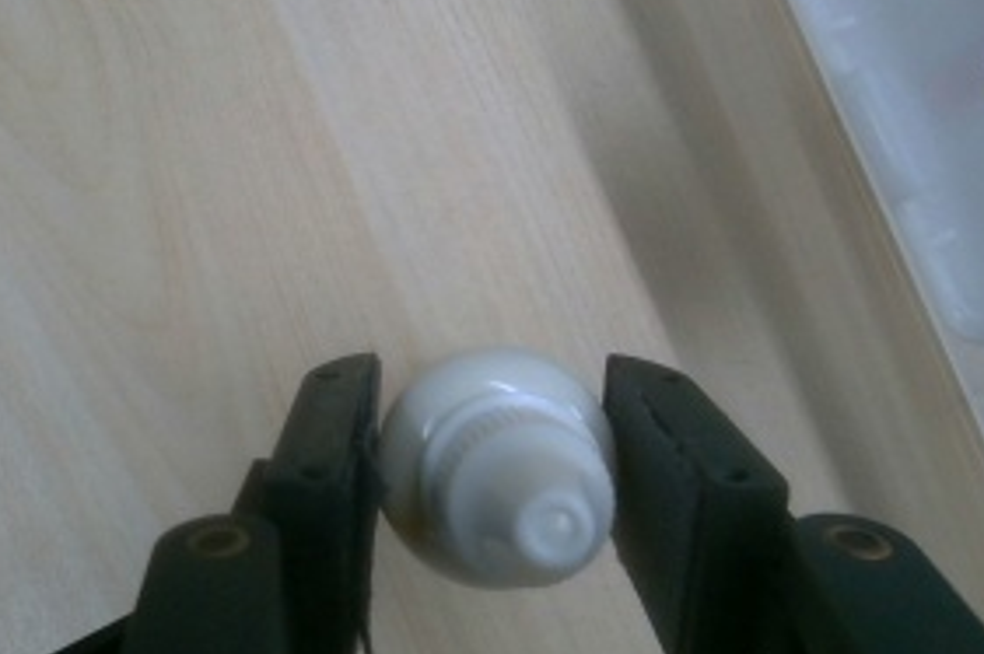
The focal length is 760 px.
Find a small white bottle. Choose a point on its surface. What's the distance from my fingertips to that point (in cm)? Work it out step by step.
Where the fingertips would meet: pixel (478, 421), depth ≈ 11.2 cm
Small white bottle: pixel (495, 442), depth ≈ 8.2 cm
Forward = object depth - fingertip depth = 8.2 - 11.2 = -3.0 cm
Right of the fingertips ≈ -0.1 cm
Down from the fingertips ≈ 0.0 cm
Total distance = √(forward² + right² + down²) = √((-3.0)² + (-0.1)² + 0.0²) = 3.0 cm
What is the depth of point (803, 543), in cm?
6.9
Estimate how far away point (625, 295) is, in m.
0.160
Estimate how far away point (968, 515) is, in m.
0.167
